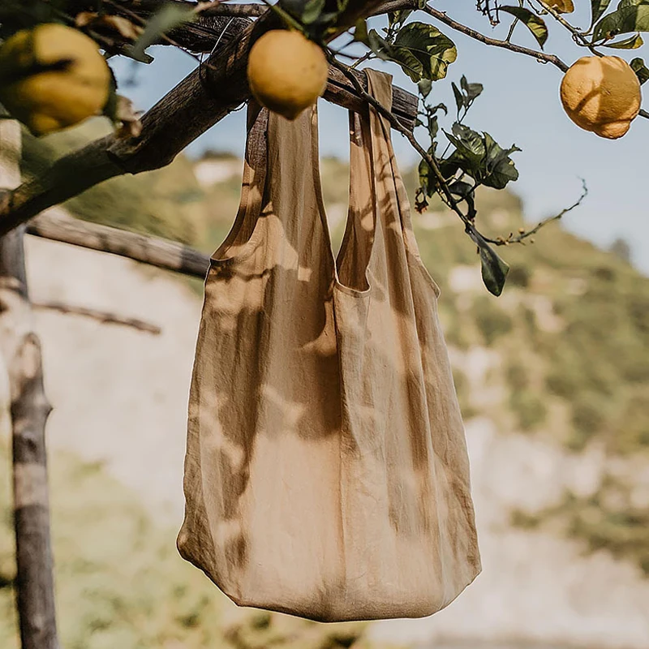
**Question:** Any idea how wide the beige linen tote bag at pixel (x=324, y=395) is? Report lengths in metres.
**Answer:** The width of the beige linen tote bag at pixel (x=324, y=395) is 0.33 m.

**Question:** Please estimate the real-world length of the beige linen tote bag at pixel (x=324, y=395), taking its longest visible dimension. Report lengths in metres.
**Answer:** The longest visible dimension of the beige linen tote bag at pixel (x=324, y=395) is 0.64 m.

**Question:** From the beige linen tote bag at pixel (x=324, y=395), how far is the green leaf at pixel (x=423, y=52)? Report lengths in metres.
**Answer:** The distance from the beige linen tote bag at pixel (x=324, y=395) to the green leaf at pixel (x=423, y=52) is 0.47 m.

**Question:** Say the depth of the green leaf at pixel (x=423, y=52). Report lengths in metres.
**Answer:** Relative to the camera, the green leaf at pixel (x=423, y=52) sits at a depth of 1.25 m.

